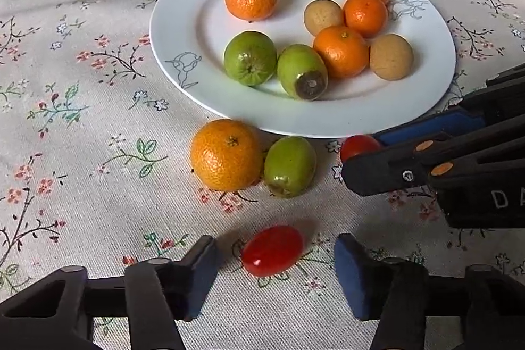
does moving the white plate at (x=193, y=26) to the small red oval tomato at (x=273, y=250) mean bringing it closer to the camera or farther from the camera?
Closer.

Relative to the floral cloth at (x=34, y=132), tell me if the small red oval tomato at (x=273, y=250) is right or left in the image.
Right.

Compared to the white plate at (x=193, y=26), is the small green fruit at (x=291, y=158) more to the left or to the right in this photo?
Right.

